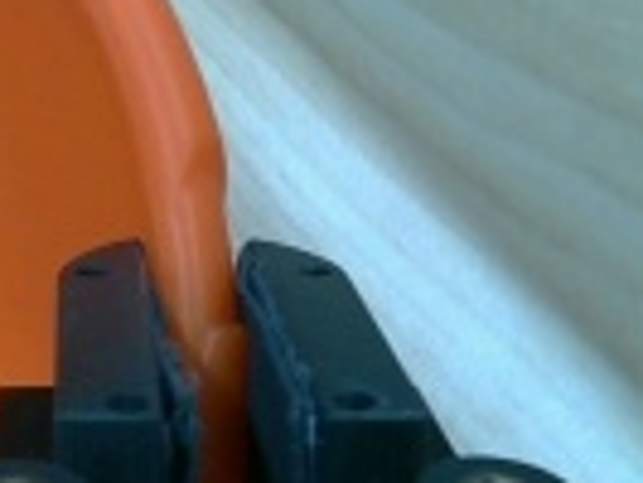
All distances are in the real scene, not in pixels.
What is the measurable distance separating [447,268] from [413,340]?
1.7 centimetres

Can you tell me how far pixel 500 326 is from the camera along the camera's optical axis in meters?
0.191

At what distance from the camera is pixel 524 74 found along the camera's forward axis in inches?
8.84

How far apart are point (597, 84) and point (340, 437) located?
6.33 inches

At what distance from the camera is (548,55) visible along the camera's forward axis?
0.227 m

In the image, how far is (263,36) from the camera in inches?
9.09

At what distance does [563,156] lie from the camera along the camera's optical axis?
0.696 ft

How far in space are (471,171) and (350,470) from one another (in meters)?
0.138

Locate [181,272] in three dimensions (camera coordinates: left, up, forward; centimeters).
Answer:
(1.4, -0.3, 10.4)

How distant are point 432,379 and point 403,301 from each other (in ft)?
0.052

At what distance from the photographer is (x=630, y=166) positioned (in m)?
0.211

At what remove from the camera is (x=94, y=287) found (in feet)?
0.332

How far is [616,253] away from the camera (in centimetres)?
20.0

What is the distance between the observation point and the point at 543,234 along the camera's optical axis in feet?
0.663

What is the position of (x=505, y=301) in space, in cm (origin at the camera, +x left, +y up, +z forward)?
(-3.1, -1.1, 19.4)

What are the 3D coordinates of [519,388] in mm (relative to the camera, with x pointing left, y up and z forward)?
(-32, -25, 184)
